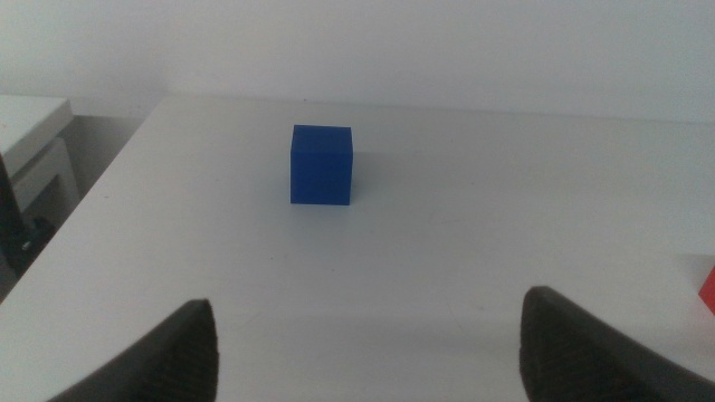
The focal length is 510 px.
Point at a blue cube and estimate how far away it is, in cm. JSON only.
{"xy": [322, 165], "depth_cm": 41.5}
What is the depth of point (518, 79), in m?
0.617
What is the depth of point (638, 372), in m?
0.079
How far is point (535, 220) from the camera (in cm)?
43.7
